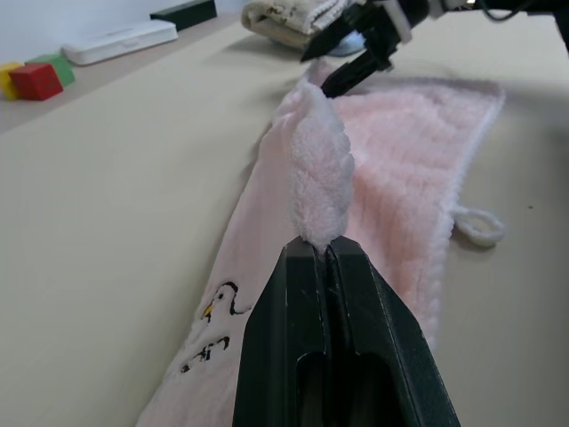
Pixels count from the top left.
The depth of the surface at (307, 289) is 6.8 centimetres.
The range from the camera to the surface at (425, 248) is 19.8 centimetres.
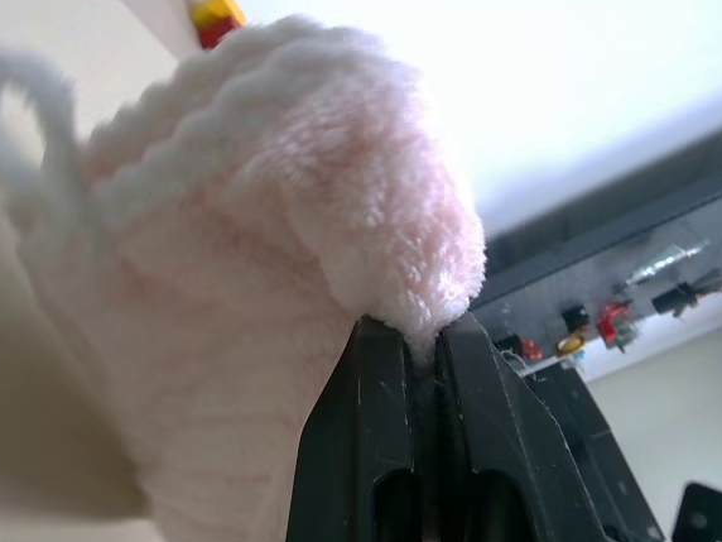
The depth of the surface at (278, 389) is 10.4 centimetres.
The range from the camera to the surface at (369, 125) is 7.5 centimetres.
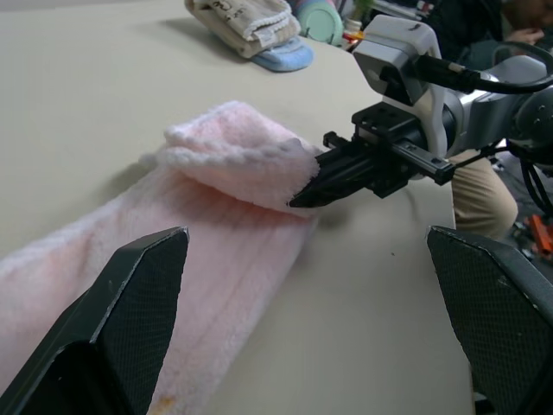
The depth of the surface at (225, 335) is 17.2 centimetres.
The range from the camera to the surface at (59, 255) is 18.0 centimetres.
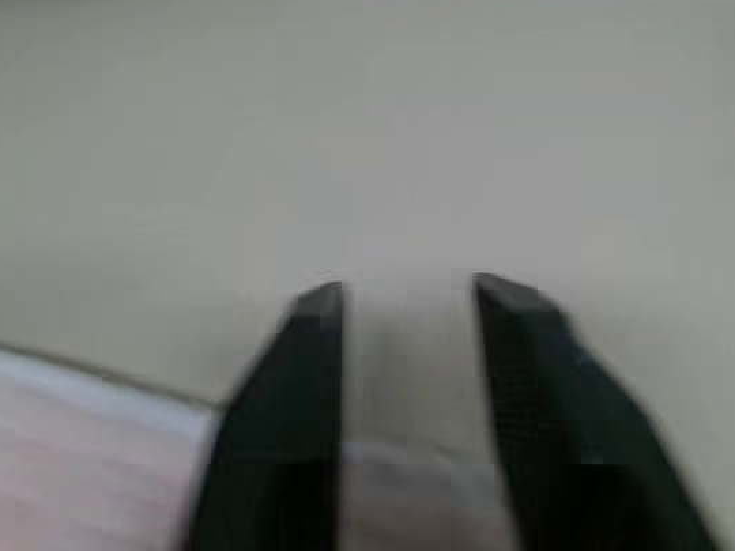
The depth of the surface at (526, 321) is 7.6 centimetres.
The range from the camera to the surface at (53, 452) is 11.9 centimetres.
